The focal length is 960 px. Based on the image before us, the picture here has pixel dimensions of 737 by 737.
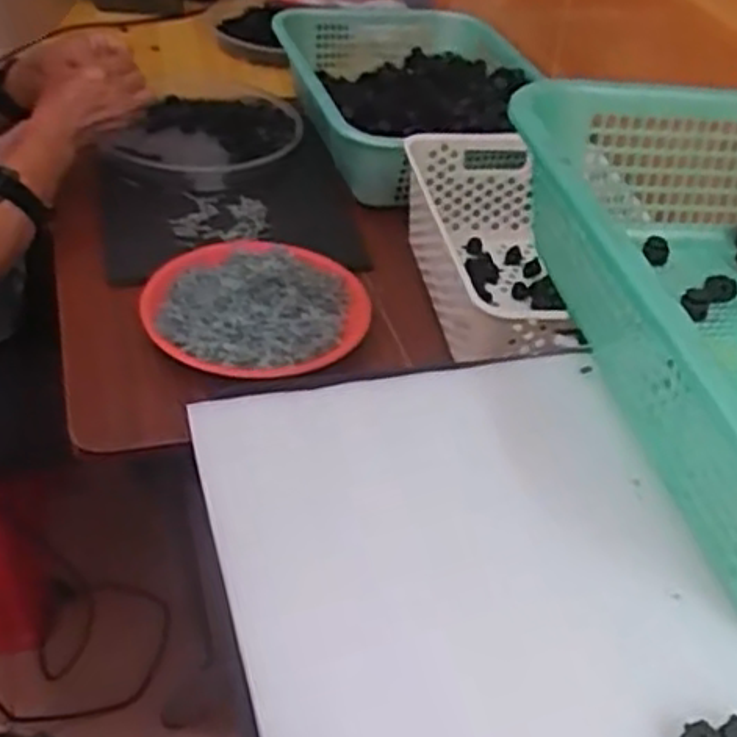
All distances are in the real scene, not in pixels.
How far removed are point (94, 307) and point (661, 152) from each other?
1.694ft

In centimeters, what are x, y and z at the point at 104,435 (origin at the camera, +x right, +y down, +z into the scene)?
(-20.1, 5.0, 75.8)

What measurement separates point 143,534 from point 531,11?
0.86 m

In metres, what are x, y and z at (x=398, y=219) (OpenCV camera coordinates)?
(0.033, -0.163, 1.046)

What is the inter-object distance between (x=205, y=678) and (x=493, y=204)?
0.62 m

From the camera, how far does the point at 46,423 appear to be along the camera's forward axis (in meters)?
0.94

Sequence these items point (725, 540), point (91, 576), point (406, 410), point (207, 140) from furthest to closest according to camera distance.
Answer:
1. point (91, 576)
2. point (207, 140)
3. point (406, 410)
4. point (725, 540)

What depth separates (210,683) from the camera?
3.656 feet

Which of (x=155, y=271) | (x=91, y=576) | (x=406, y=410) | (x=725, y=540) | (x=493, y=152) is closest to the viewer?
(x=725, y=540)

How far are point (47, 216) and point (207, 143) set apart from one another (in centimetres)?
24.2

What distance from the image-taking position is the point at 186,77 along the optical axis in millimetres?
1328

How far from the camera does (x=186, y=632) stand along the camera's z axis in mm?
1292

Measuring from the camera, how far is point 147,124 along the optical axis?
1.11m

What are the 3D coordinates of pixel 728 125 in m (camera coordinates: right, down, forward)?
(0.239, -0.161, 0.618)

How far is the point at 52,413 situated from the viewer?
0.94 m

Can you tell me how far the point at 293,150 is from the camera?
106.2 cm

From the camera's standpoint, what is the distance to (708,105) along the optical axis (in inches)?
24.21

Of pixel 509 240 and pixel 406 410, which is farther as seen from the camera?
pixel 509 240

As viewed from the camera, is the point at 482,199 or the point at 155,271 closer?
the point at 155,271

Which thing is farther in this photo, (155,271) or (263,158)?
(263,158)

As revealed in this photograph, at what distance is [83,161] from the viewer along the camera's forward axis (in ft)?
3.17

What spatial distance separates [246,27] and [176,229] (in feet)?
2.16

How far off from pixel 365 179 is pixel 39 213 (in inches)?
13.09
